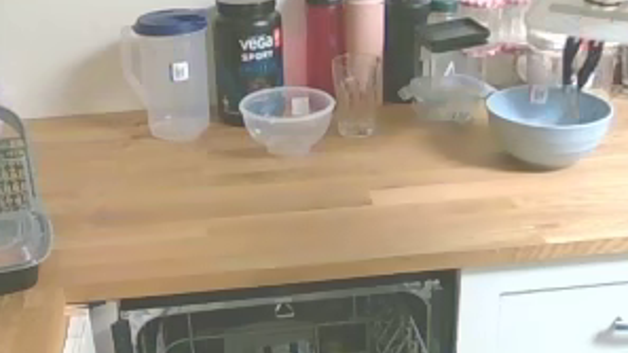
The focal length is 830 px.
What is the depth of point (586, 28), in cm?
126.1
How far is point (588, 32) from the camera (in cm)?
126.4
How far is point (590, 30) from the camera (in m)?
1.26
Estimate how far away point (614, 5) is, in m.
1.22
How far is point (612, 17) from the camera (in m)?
1.25
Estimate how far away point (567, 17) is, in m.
1.26
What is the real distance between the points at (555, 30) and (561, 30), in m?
0.009
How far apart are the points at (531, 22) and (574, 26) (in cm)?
6.2
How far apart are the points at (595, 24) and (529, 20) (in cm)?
9.4
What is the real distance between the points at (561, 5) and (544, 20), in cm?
3.2
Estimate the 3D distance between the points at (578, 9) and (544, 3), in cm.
5.1
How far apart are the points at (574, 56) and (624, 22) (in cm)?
8.9
